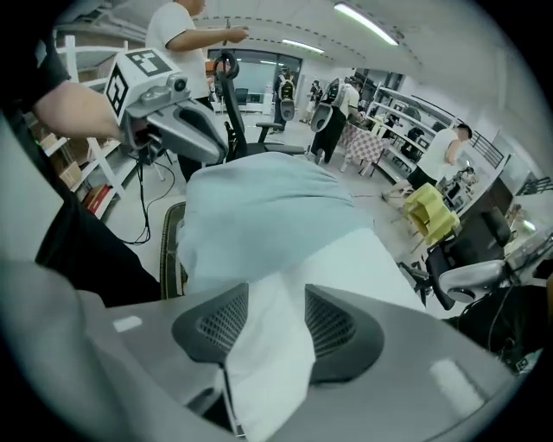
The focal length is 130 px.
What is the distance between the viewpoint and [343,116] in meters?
1.48

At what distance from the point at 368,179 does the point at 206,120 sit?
2.78 m

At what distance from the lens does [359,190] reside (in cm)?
182.1

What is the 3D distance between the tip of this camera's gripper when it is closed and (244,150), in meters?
0.88

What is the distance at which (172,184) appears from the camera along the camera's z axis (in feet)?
4.45

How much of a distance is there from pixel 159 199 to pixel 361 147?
2.86 m

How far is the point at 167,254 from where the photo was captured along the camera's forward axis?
273 mm

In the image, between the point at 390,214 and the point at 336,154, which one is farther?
the point at 336,154

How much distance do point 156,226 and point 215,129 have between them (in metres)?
1.41

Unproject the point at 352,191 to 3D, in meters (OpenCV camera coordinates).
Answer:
(1.142, -0.453, 1.768)

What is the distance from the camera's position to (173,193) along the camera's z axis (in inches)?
50.12

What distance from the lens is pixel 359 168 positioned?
233.3 cm

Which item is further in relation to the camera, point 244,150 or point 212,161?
point 244,150

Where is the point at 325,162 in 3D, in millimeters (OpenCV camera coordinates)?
(884, -1053, 2139)

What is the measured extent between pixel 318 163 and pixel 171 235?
231.0 cm

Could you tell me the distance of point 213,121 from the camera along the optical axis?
0.487 ft

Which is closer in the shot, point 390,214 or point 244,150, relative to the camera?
point 244,150

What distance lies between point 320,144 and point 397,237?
5.952 ft

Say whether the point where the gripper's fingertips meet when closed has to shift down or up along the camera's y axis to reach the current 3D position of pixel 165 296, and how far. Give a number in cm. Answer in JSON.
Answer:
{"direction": "down", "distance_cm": 11.6}

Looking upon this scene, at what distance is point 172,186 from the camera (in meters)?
1.33

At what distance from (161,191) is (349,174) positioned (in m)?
2.87

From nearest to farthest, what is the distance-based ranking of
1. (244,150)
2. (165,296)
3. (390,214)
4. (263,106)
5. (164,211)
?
1. (165,296)
2. (244,150)
3. (164,211)
4. (390,214)
5. (263,106)

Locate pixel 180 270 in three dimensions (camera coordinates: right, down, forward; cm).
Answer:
(-23.8, 12.3, 26.9)

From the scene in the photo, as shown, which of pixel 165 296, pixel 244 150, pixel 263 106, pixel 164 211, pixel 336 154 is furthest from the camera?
pixel 263 106

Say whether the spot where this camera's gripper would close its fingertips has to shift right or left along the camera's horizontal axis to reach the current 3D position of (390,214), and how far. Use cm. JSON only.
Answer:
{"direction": "right", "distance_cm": 175.8}

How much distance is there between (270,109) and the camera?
160.02 inches

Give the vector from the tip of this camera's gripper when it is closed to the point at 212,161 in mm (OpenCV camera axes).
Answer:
(-72, -127, 38)
